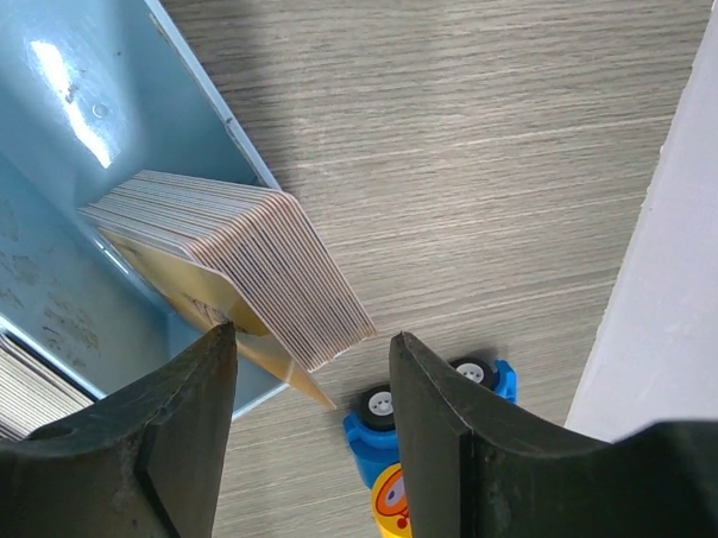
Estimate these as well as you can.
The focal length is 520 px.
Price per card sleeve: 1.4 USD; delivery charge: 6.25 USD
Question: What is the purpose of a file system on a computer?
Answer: A file system organises how data is stored on and retrieved from a storage device.

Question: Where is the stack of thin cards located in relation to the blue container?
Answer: The stack of thin cards is partly inside the blue container, leaning over its edge.

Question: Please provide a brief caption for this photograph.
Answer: Stack of cards near gripper fingers

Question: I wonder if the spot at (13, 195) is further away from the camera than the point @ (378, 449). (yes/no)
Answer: No

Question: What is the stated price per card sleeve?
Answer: The stated price per card sleeve is 1.4 USD.

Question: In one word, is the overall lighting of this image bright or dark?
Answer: Bright

